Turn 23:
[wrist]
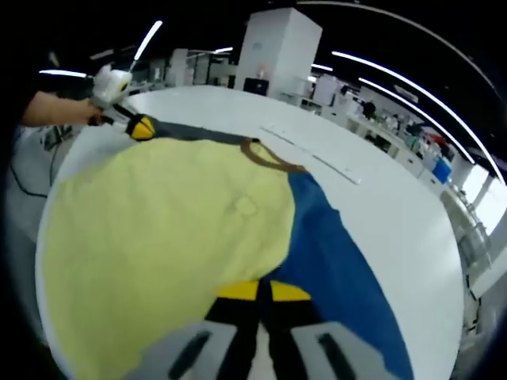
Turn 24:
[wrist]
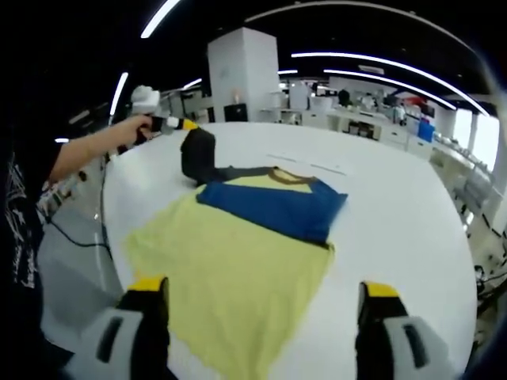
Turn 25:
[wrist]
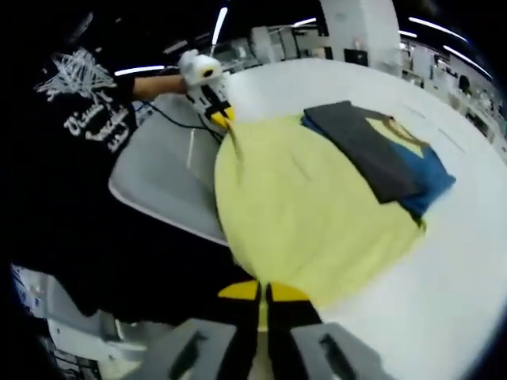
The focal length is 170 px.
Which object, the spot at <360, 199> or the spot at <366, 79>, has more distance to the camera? spot at <366, 79>
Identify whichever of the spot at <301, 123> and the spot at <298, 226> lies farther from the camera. spot at <301, 123>
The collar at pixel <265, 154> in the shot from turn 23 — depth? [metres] 0.292
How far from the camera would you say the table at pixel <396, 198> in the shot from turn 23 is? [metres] 0.305
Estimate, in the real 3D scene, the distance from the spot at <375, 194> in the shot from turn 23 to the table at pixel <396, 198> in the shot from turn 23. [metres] 0.092
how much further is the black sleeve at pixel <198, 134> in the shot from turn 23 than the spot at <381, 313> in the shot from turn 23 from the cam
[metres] 0.216
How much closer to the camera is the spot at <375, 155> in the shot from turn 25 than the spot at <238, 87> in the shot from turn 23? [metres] 2.534
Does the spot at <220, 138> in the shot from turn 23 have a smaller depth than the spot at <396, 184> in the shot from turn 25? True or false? false
